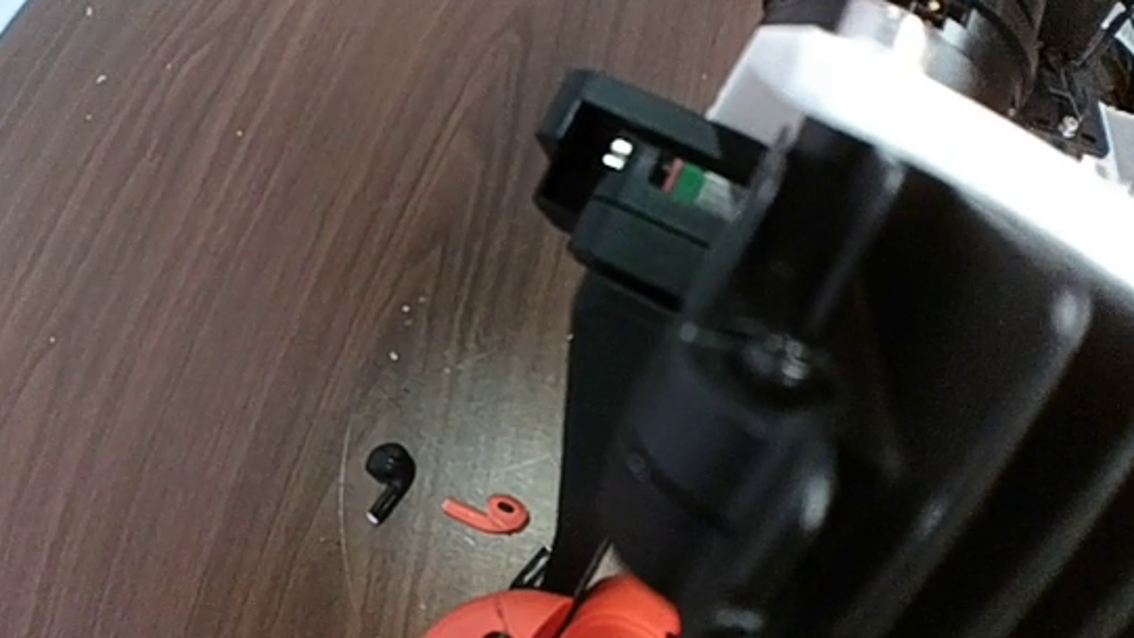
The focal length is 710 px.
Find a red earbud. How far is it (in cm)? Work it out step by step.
Position in the image: (507, 513)
Edge pixels: (446, 514), (528, 514)
Size in the image = 528 - 446 = 82 px
Actual size: about 3.2 cm
Distance from the camera = focal length * actual size / size in the image = 710 * 3.2 / 82 = 27.7 cm
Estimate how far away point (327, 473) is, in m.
0.269
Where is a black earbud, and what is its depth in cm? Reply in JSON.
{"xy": [390, 465], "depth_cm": 26.0}
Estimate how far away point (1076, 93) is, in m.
0.342
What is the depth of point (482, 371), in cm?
28.8
